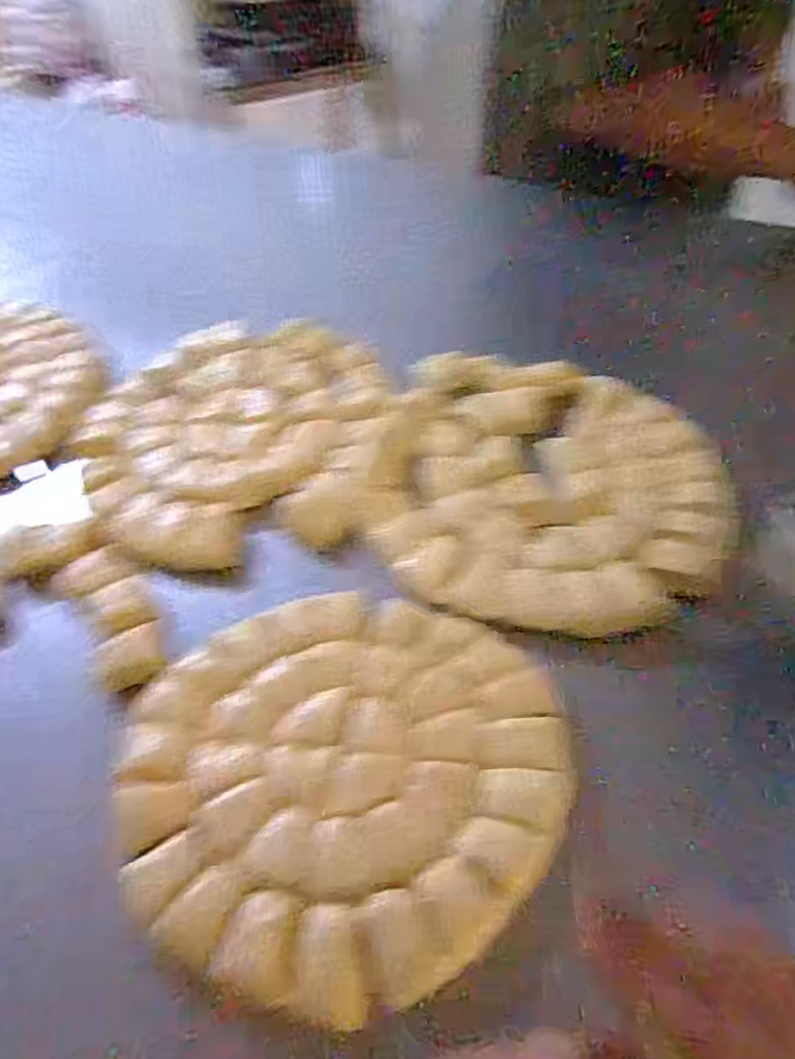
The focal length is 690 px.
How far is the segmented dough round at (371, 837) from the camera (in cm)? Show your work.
Edge pixels: (114, 809), (572, 809)
Real size ~ 29.5 cm
Apparent size = 572 - 114 = 458 px
Depth = focal length * real size / apparent size = 690 * 29.5 / 458 = 44.4 cm
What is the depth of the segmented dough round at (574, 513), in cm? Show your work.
Edge pixels: (364, 529), (738, 527)
Real size ~ 32.2 cm
Apparent size = sqrt((738 - 364)**2 + (529 - 527)**2) = 374 px
Depth = focal length * real size / apparent size = 690 * 32.2 / 374 = 59.4 cm
